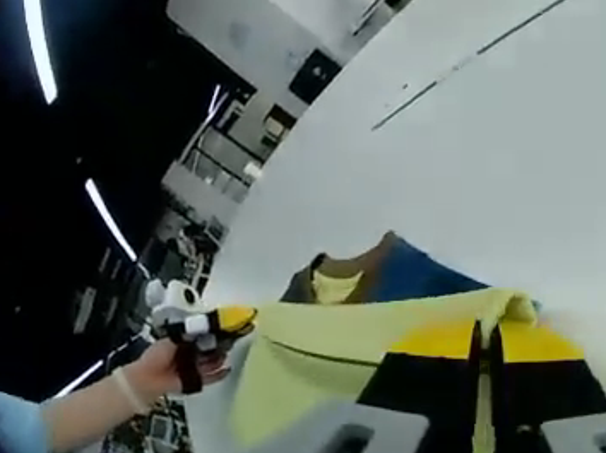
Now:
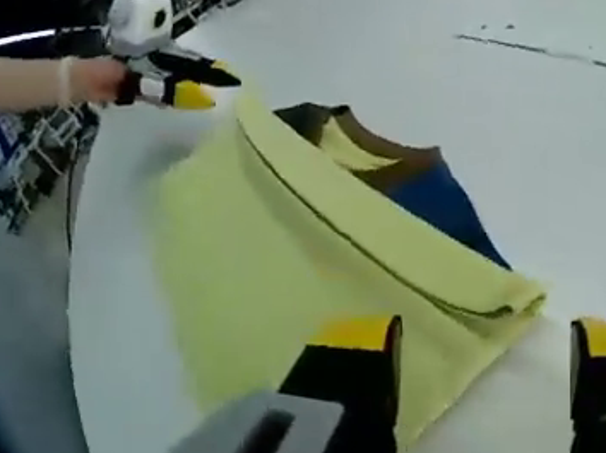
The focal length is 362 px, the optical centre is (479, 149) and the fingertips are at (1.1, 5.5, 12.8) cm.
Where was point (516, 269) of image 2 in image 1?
[491, 285]
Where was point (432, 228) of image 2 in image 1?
[411, 301]
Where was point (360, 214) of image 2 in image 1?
[360, 333]
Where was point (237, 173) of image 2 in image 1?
[279, 371]
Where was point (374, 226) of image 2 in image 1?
[373, 335]
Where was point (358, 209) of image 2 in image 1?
[358, 330]
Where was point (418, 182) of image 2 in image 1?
[387, 271]
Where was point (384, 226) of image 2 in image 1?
[379, 329]
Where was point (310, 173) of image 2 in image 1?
[318, 329]
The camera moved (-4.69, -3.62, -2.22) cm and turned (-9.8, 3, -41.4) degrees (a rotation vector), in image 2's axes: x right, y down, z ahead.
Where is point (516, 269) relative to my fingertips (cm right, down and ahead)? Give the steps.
Match in image 1: (491, 285)
Lens distortion: small
Without the rotation = (491, 285) rotated by (9.8, -3, 41.4) degrees = (405, 192)
Parallax in x = 405 - 516 = -111 px
Pixels from centre = 405 - 479 = -74 px
Depth = (focal length · move right - pixels from centre · move ahead) / parallax = (362 · (-4.69) - (-74) · (-2.22)) / (-111) = (-1697.78 - 164.28) / (-111) = -1862.06 / (-111) = 16.8 cm
Right of the camera ≈ 1.8 cm
Down from the camera ≈ 5.9 cm
From the fingertips = (right, down, depth) - fingertips = (1.8, 5.9, 16.8) - (1.1, 5.5, 12.8) = (0.7, 0.4, 4.0) cm
If I closed now, would that point be between the fingertips? no
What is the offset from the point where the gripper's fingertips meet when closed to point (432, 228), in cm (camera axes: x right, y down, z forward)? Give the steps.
Match in image 1: (411, 301)
Lens distortion: too large to triangulate
Depth ≈ 18.6 cm
Right of the camera ≈ -2.5 cm
Down from the camera ≈ 4.2 cm
From the fingertips = (right, down, depth) - fingertips = (-2.5, 4.2, 18.6) - (1.1, 5.5, 12.8) = (-3.6, -1.3, 5.8) cm
If I closed now, would that point be between the fingertips? no
